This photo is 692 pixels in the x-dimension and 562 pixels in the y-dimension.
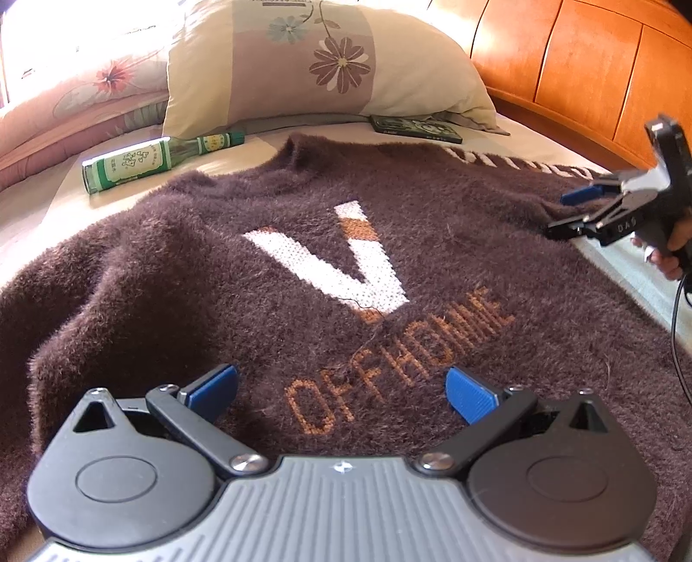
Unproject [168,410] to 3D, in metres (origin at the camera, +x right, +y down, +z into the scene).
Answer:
(-0.054, 0.037, 0.083)

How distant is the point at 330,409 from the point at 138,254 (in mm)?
146

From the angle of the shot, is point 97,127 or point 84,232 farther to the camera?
point 97,127

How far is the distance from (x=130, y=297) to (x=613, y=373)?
12.58 inches

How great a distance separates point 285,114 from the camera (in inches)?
19.43

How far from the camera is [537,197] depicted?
0.32 metres

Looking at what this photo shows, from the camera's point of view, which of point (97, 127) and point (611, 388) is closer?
point (611, 388)

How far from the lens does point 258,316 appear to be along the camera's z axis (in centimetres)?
19.6

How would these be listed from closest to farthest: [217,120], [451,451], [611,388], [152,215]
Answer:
[451,451] < [611,388] < [152,215] < [217,120]

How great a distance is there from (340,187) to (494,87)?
0.87 m

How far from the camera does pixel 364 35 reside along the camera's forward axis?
46.0cm

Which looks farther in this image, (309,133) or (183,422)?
(309,133)

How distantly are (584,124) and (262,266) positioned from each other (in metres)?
0.91

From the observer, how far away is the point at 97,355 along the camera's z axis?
0.379ft

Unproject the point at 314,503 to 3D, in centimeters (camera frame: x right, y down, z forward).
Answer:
(-0.6, 4.2, 5.3)

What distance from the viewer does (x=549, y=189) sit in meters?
0.37

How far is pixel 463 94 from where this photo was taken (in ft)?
1.90

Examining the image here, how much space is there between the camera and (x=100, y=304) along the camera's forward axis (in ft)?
0.43

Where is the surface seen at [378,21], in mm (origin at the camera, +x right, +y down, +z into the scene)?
(67, -529, 469)

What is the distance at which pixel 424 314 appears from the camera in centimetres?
20.6

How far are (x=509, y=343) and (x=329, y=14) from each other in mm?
610

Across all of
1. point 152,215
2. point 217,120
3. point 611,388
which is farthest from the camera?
point 217,120

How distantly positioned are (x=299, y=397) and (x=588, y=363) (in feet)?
0.66
